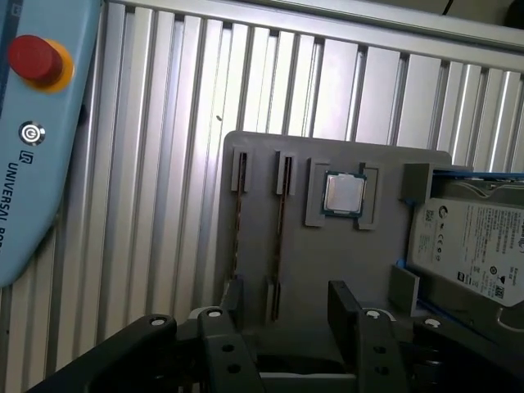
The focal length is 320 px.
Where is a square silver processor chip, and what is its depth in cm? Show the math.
Location: (345, 187)
Edges: (341, 214), (346, 174)
Apparent size = sqrt((346 - 341)^2 + (214 - 174)^2) = 40 px
Physical size ≈ 3.4 cm
Depth = focal length * physical size / apparent size = 320 * 3.4 / 40 = 27.2 cm
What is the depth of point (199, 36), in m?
0.268
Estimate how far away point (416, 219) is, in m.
0.279
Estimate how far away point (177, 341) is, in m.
0.101
